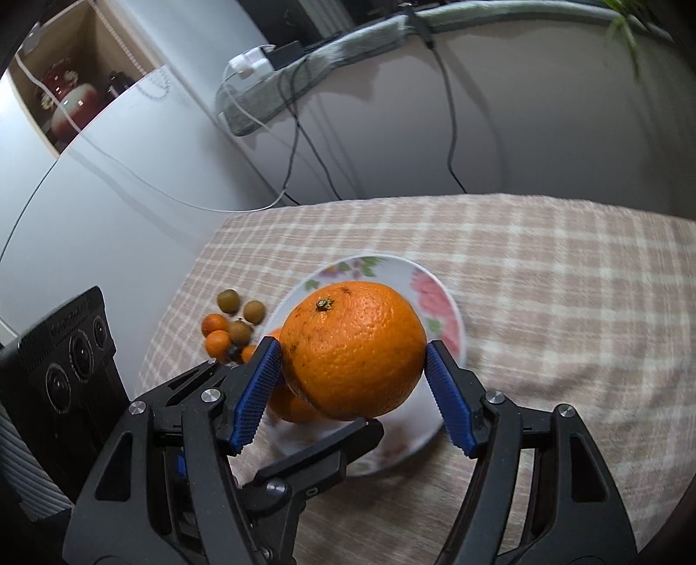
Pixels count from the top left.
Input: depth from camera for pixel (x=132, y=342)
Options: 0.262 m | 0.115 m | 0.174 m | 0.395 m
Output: 0.395 m
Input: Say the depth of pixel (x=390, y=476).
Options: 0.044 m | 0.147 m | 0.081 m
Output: 0.147 m
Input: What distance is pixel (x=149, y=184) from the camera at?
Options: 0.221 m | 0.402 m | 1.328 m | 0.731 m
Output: 0.402 m
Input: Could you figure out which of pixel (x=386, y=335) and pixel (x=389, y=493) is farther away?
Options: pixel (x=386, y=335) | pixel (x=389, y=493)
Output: pixel (x=389, y=493)
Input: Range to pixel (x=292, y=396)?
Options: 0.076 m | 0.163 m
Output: 0.163 m
